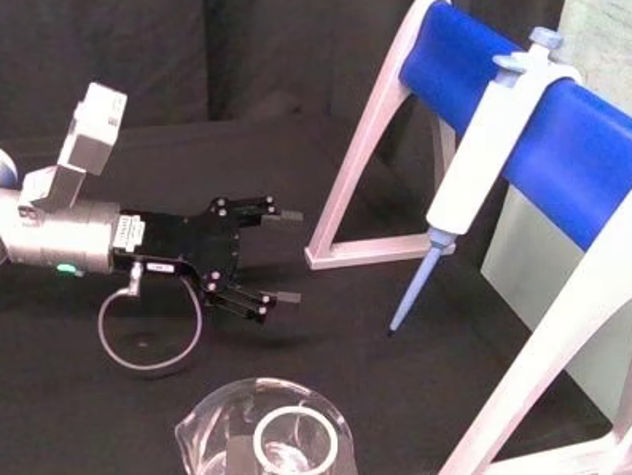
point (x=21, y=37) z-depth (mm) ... 762
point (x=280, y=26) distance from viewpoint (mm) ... 871
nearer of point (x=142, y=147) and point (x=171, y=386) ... point (x=171, y=386)
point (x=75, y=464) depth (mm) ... 443
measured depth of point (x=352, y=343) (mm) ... 581
